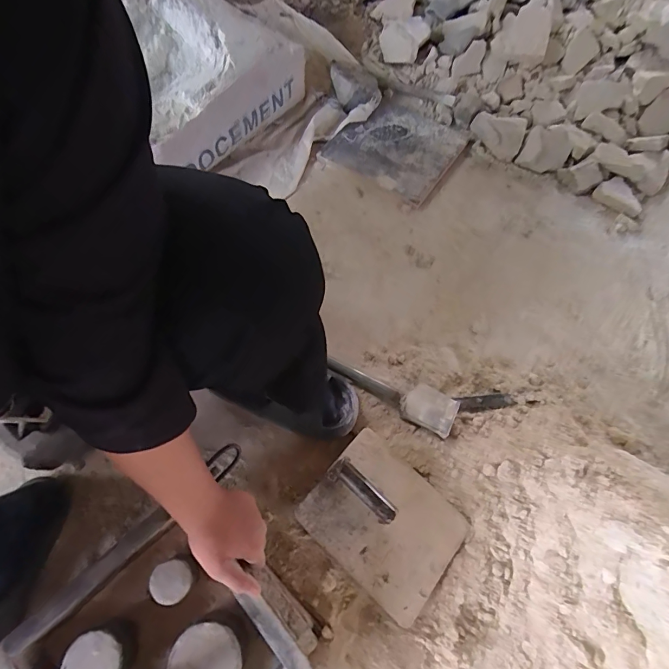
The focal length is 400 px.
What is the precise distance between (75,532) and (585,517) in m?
0.671

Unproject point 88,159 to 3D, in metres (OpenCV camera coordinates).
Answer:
(-0.110, -0.079, 0.181)

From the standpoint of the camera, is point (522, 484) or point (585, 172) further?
point (585, 172)

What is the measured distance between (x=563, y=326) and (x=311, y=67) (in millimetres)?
804

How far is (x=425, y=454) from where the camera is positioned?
0.593m

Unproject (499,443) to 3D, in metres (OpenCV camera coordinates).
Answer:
(0.245, 0.161, 0.599)

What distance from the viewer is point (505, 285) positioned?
30.36 inches

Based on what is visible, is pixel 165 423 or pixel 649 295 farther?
pixel 649 295

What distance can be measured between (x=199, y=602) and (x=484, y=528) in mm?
388

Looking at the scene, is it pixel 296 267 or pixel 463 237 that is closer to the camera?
pixel 296 267

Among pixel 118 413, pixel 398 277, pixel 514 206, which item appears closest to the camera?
pixel 118 413

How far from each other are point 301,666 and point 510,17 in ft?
4.124

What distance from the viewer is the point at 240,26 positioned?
0.772 metres

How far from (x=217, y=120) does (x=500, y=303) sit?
2.114 feet

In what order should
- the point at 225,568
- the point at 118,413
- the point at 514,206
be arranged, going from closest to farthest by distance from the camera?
the point at 118,413 → the point at 225,568 → the point at 514,206

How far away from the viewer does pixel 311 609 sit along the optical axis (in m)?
0.533

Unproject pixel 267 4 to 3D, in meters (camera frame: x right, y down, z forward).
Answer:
(-0.167, -0.814, 0.995)

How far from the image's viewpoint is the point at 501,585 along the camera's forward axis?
540 millimetres

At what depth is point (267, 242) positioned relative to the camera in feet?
0.992

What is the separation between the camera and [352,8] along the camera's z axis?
101.7 cm

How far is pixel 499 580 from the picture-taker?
0.542 metres

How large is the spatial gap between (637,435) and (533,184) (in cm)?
52.9

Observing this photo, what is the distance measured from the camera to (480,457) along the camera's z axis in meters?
0.579
